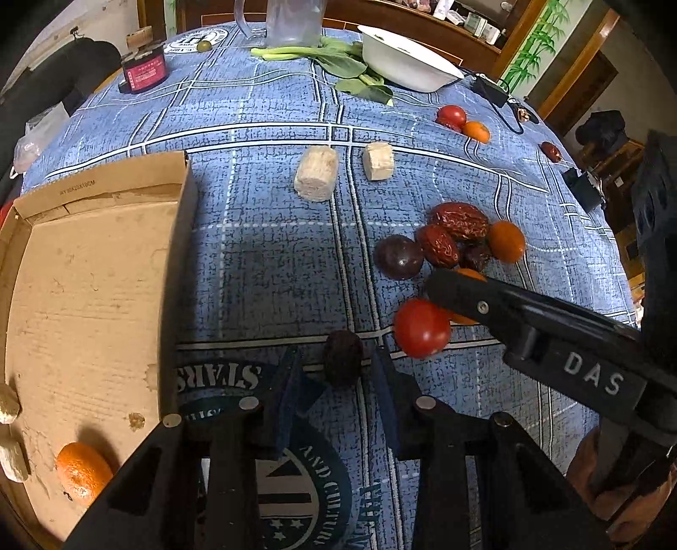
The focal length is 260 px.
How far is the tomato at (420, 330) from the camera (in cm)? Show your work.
Actual size ~ 2.9 cm
Edge pixels: (406, 354), (435, 305)
Size in the image = sqrt((435 - 406)**2 + (354 - 305)**2) = 57 px
Distance = focal length * actual size / size in the image = 260 * 2.9 / 57 = 13.2 cm
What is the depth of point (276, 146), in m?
0.164
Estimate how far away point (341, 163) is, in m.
0.177
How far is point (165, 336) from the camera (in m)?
0.088
